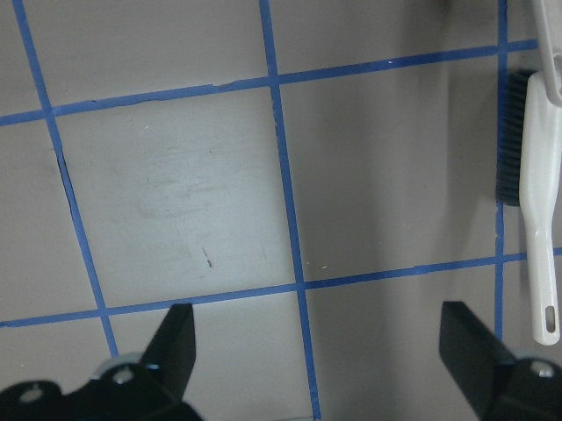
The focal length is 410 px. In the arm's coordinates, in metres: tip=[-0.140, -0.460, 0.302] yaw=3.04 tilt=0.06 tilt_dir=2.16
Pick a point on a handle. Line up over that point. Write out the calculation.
Handle: pixel (547, 28)
Where the gripper would land: (293, 174)
Error right in the picture ≈ 0.220 m
Error up in the picture ≈ 0.136 m
Picture right, in the arm's axes = (cos(yaw), sin(yaw)) = (cos(3.04), sin(3.04)) = (-0.995, 0.101)
Picture up, in the arm's axes = (-sin(yaw), cos(yaw)) = (-0.101, -0.995)
Move = error right × picture right + error up × picture up = 0.220 × (-0.995, 0.101) + 0.136 × (-0.101, -0.995) = (-0.233, -0.113) m
Target = tip + move = (-0.140, -0.460) + (-0.233, -0.113) = (-0.373, -0.573) m
Distance to move = √((-0.233)² + (-0.113)²) = 0.259 m
Lined up before the move (within 0.02 m)? 0.259 ≥ 0.02, so no
